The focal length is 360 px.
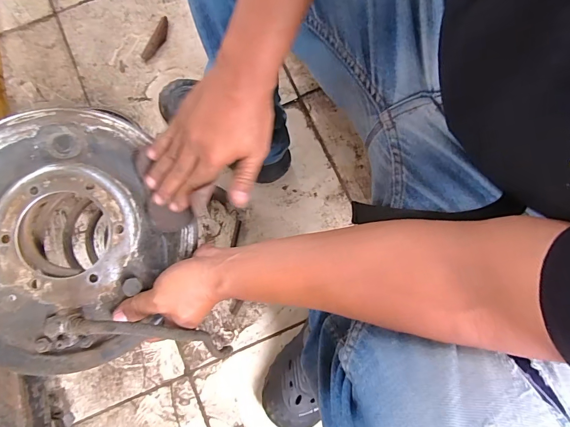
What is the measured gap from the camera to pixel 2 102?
557mm

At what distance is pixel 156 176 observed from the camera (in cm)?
36.5

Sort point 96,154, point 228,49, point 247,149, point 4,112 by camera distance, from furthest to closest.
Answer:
point 4,112 > point 96,154 > point 247,149 > point 228,49

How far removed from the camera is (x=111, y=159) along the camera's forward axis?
38.6 cm

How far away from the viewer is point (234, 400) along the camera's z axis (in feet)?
2.057

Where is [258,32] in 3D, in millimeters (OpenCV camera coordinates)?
(-22, -145, 285)

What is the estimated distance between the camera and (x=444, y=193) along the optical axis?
341 millimetres

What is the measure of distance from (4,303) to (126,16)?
66.4 centimetres

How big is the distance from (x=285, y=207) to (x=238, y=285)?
0.382 meters

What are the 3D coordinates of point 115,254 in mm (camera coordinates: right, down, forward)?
(-181, 43, 363)

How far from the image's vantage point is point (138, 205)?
38.5 cm

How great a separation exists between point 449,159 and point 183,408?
581mm

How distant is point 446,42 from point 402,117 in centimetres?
7.7

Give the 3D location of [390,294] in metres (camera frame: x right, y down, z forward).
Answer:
(0.074, 0.058, 0.266)

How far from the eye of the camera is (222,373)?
63.3 cm

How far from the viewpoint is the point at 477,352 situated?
0.829 feet

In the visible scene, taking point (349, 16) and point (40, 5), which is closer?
point (349, 16)

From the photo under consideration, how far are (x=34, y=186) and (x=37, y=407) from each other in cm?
34.3

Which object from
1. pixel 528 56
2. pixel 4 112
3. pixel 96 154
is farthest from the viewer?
pixel 4 112

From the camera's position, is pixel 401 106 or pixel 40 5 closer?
pixel 401 106

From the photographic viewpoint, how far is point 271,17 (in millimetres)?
282

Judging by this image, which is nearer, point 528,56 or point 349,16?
point 528,56

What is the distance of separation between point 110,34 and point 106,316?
65.3 centimetres
